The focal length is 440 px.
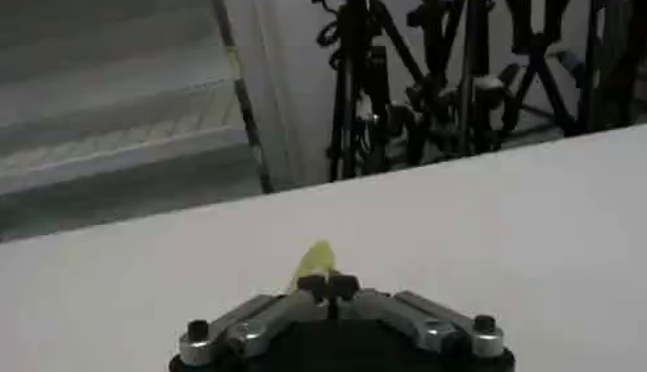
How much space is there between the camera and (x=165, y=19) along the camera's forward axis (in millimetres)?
1102

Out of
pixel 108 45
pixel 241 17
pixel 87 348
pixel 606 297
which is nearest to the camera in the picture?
pixel 606 297

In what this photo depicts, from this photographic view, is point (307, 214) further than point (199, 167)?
No

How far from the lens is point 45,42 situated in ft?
3.621

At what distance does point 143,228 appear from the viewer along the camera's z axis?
41.3 centimetres

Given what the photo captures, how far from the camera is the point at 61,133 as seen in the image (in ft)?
3.418

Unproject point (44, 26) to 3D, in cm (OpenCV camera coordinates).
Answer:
(-71.0, -40.3, 108.8)

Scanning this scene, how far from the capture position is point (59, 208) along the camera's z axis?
1.246 m

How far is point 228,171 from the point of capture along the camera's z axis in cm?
124.0

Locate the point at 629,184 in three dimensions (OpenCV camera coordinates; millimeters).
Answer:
(235, -1, 336)

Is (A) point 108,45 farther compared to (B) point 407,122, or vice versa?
(A) point 108,45

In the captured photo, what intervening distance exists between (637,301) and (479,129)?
855 millimetres

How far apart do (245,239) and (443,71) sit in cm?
74.0

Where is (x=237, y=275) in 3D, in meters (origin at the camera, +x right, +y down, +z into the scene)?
(-0.065, 0.067, 0.327)

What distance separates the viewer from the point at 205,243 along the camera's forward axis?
0.372m

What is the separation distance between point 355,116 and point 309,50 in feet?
1.441

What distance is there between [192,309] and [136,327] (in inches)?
1.58

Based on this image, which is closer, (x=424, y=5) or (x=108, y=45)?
(x=424, y=5)

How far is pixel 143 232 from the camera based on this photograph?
0.409m

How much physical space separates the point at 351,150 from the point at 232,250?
64.6 cm

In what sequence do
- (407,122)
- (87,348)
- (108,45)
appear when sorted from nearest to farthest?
(87,348), (407,122), (108,45)

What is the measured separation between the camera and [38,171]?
0.856 m

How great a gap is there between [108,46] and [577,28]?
128.4 centimetres
